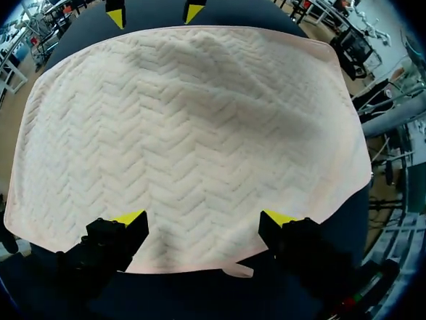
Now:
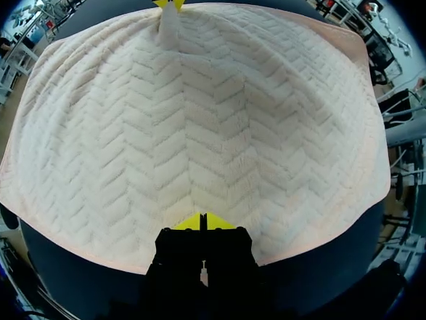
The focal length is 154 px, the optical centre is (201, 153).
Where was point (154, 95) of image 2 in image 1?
[163, 123]
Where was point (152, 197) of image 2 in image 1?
[172, 207]
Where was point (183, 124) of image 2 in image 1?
[190, 146]
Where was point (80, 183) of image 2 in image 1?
[102, 204]
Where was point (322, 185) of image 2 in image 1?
[305, 182]
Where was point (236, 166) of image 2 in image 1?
[234, 175]
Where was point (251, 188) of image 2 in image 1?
[248, 191]
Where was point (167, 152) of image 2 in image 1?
[180, 170]
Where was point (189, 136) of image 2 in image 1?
[196, 156]
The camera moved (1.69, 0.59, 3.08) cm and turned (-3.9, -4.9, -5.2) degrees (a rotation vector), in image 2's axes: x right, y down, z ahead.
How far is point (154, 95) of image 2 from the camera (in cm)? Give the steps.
Same point in image 1: (163, 123)
Lens distortion: too large to triangulate
Depth by eye ≈ 11.7 cm
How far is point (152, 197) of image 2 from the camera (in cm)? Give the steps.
Same point in image 1: (172, 207)
Lens distortion: small
Without the rotation = (172, 207) rotated by (3.9, 4.9, 5.2) degrees = (182, 193)
Shift in x = 182 - 152 = 30 px
Pixels from centre = 182 - 201 = -19 px
Depth = (focal length × move right - pixels from centre × move ahead) / shift = (154 × 1.69 - (-19) × 3.08) / 30 = (260.26 - (-58.52)) / 30 = 318.78 / 30 = 10.6 cm
